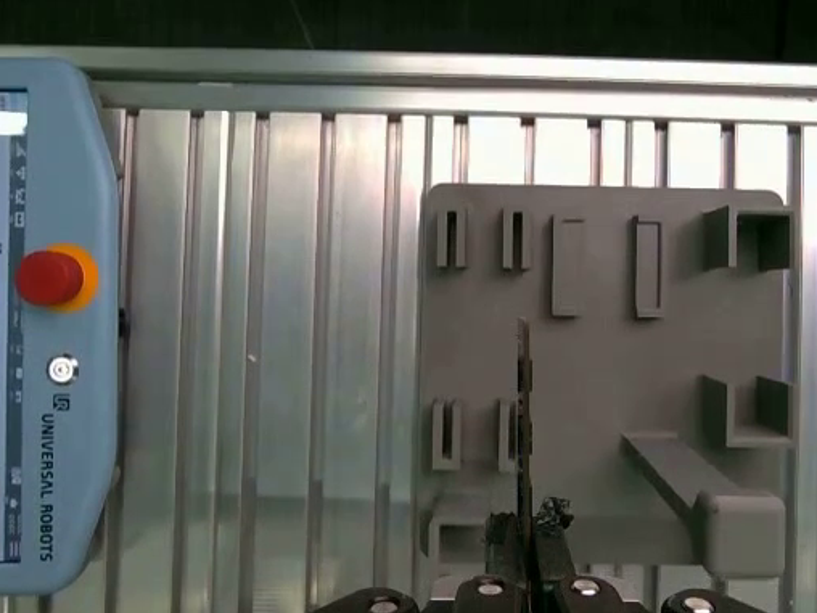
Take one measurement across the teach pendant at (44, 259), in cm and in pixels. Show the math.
Physical size ≈ 29.1 cm
Edges: (44, 60), (44, 594)
Apparent size = 594 − 60 = 534 px
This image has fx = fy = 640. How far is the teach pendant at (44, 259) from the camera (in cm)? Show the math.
Distance from the camera = focal length × physical size ÷ apparent size = 640 × 29.1 ÷ 534 = 34.9 cm
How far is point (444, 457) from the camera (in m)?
0.347
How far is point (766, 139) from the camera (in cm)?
37.5
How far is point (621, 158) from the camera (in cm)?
37.5
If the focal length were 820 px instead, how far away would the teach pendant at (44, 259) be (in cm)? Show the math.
Distance from the camera = focal length × physical size ÷ apparent size = 820 × 29.1 ÷ 534 = 44.7 cm
